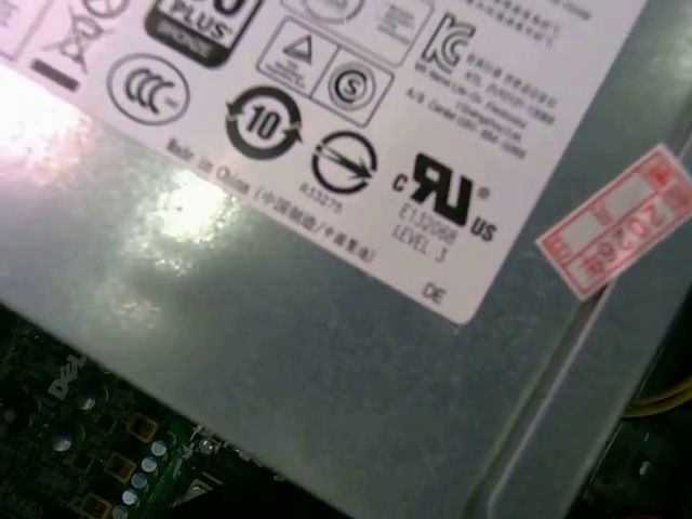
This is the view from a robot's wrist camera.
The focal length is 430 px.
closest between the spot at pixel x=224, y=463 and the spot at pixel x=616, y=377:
spot at pixel x=616, y=377
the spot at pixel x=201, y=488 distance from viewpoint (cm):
16.9
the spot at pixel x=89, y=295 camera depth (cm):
3.8
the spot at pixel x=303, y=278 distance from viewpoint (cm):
3.8
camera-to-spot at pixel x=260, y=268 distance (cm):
3.8
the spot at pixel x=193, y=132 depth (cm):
3.9
